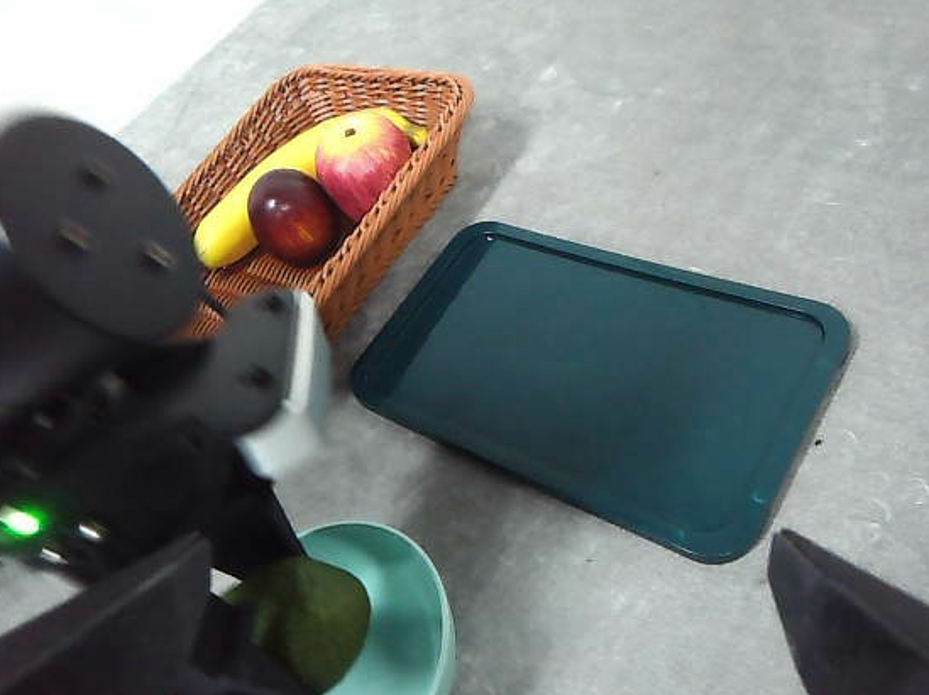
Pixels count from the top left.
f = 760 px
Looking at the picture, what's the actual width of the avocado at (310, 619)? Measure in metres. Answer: About 0.05 m.
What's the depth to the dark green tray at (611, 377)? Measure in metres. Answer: About 0.44 m.
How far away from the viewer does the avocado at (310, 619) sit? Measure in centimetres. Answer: About 27 cm.
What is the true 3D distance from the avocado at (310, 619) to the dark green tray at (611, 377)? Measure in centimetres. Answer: About 23 cm.
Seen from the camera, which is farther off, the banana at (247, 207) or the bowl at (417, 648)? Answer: The banana.
